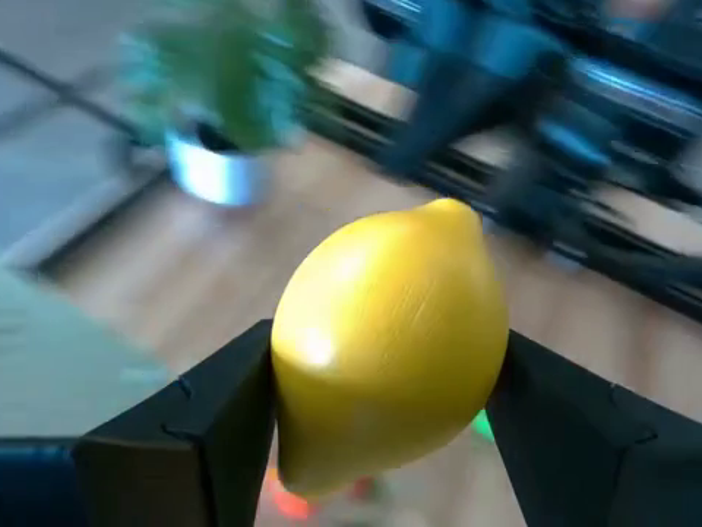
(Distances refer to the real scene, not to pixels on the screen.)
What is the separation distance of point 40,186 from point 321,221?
1523mm

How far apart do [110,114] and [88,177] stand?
0.38 meters

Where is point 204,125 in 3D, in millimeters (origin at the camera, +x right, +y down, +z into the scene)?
(-141, -132, 449)

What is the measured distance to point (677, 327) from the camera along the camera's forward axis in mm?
524

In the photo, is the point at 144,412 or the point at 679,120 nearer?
the point at 144,412

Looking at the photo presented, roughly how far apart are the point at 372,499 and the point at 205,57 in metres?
0.35

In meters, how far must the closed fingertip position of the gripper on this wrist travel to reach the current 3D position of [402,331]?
0.03

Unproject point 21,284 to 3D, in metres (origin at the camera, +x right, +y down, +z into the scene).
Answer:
(-0.180, 0.012, 0.249)

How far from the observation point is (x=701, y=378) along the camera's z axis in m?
0.48

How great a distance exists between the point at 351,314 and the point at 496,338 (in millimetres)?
26

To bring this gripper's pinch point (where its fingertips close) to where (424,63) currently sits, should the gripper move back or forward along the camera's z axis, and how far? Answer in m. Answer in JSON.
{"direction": "forward", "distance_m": 0.105}

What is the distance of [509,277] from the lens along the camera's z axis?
525 millimetres

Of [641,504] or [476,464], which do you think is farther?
[476,464]

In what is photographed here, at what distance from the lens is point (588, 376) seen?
7.8 centimetres

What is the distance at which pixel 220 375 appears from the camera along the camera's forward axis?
2.99 inches

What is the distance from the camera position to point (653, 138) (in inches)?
8.44

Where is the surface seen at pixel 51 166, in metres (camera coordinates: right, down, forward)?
(-1.093, -0.355, 1.678)

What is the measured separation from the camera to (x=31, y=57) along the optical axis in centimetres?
205.0

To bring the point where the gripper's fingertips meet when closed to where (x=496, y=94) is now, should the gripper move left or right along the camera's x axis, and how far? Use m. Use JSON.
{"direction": "right", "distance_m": 0.054}

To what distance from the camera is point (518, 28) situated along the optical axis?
0.635 feet

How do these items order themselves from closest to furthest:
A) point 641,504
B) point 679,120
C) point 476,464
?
1. point 641,504
2. point 679,120
3. point 476,464

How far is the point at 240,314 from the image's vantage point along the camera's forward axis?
1.427 feet

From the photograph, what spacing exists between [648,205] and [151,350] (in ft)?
2.06

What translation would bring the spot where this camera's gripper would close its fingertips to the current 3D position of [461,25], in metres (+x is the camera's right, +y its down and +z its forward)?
(0.041, -0.123, 0.096)

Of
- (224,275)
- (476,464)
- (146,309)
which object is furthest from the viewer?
(224,275)

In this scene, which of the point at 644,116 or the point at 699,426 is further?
the point at 644,116

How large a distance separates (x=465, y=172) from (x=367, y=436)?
56.6cm
